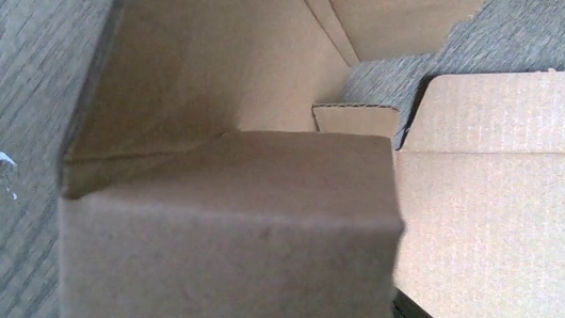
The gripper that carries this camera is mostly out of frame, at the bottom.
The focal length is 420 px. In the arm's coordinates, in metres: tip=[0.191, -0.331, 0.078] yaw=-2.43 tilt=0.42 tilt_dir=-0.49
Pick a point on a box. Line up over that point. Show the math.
Box: pixel (231, 232)
Where the gripper would land: (315, 240)
Error right in the image ≈ 0.002 m
Error up in the image ≈ 0.030 m
Image right, in the arm's axes = (cos(yaw), sin(yaw)) = (cos(-2.43), sin(-2.43)) = (-0.757, -0.653)
Image up, in the arm's axes = (-sin(yaw), cos(yaw)) = (0.653, -0.757)
Move = error right × image right + error up × image up = 0.002 × (-0.757, -0.653) + 0.030 × (0.653, -0.757) = (0.018, -0.024) m
Target = tip + move = (0.191, -0.331) + (0.018, -0.024) = (0.209, -0.355) m
Length of the move = √(0.018² + (-0.024)²) = 0.030 m
Lined up already (within 0.02 m)? 0.030 ≥ 0.02, so no
